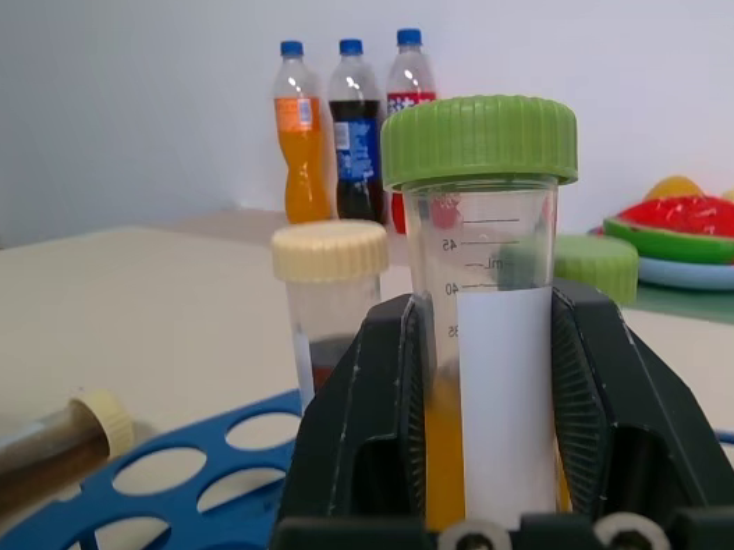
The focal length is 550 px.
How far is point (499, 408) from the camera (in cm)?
9.0
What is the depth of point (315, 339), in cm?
16.2
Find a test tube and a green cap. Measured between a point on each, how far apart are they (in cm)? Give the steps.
Test tube: at (479, 166), depth ~ 8.4 cm
Green cap: at (479, 135), depth ~ 8.4 cm
Difference across the image ~ 0.5 cm
Depth difference = 8.4 - 8.4 = 0.0 cm
Total distance = sqrt(difference across the image**2 + depth difference**2) = sqrt(0.5**2 + 0.0**2) = 0.5 cm
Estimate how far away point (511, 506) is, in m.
0.092
